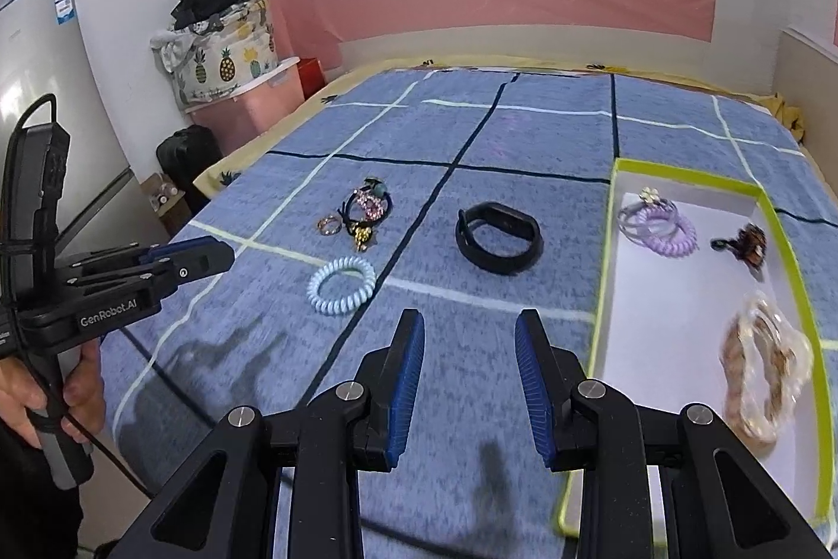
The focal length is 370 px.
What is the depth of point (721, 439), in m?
0.053
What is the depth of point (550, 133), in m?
0.402
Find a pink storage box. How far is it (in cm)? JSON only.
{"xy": [237, 119], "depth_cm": 123.6}
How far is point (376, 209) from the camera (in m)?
0.315
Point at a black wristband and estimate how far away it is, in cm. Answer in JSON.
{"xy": [491, 213], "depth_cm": 28.4}
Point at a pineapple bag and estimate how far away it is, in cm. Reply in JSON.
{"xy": [233, 47], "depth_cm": 106.9}
